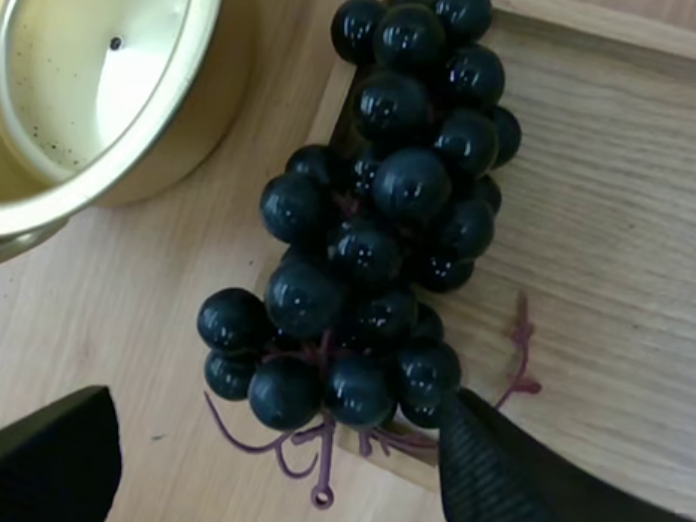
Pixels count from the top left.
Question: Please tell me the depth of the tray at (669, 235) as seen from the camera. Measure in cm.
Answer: 18.4 centimeters

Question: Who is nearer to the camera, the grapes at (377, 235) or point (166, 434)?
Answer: The grapes at (377, 235)

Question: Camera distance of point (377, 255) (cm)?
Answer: 15.7 centimeters

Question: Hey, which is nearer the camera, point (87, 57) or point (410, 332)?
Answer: Point (410, 332)

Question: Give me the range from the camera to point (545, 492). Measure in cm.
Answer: 7.2 centimeters

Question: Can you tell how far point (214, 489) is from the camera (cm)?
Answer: 23.2 centimeters

